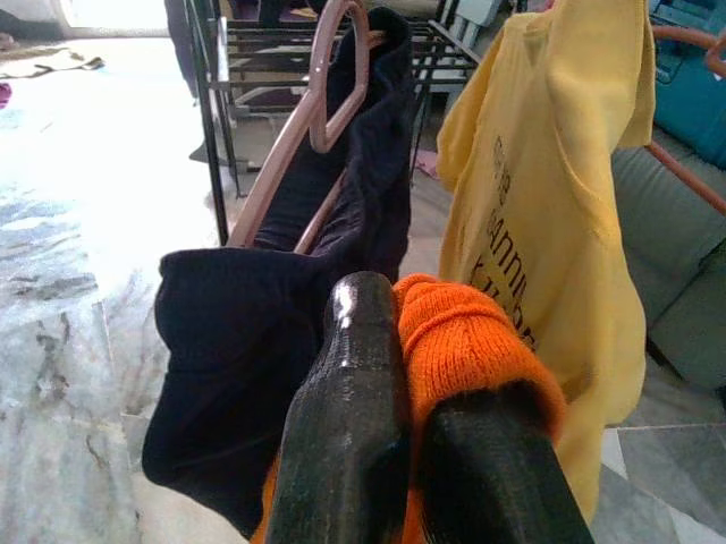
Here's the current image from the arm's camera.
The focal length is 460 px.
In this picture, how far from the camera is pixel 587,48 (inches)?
About 9.9 in

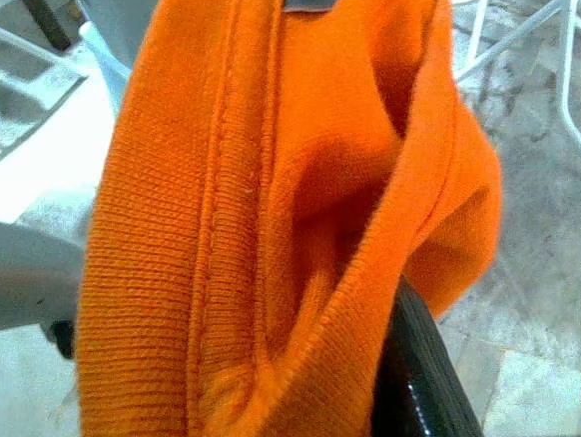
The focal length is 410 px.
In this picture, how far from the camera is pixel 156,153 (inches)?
About 2.9 in

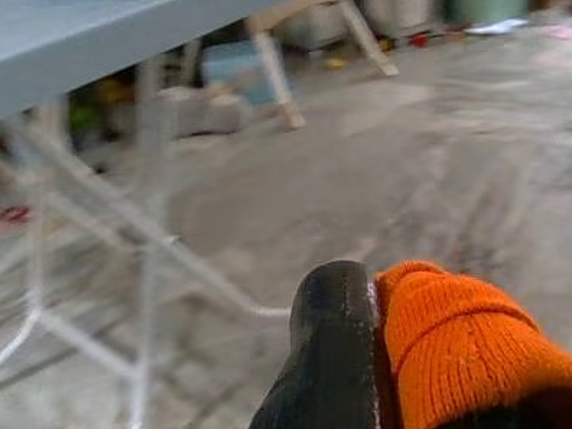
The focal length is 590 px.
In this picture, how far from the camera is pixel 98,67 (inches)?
About 21.1 in

